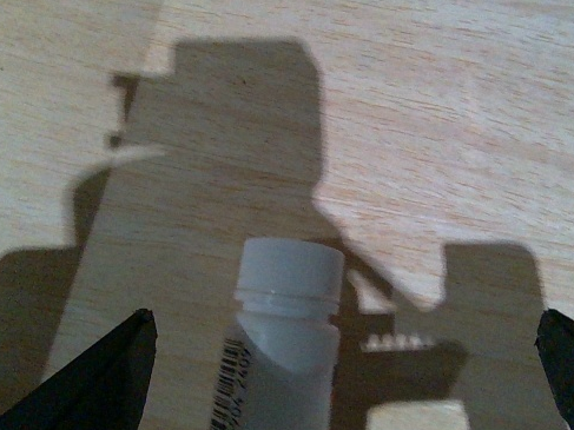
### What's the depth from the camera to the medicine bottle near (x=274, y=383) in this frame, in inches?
Its depth is about 3.7 in.

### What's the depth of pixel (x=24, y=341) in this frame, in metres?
That's 0.135 m.

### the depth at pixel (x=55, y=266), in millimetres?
Roughly 140 mm from the viewpoint.

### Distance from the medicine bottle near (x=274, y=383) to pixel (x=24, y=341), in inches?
About 3.3 in, straight-line.

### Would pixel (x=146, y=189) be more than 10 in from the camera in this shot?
No

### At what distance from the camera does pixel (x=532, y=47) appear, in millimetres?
It's about 148 mm away.

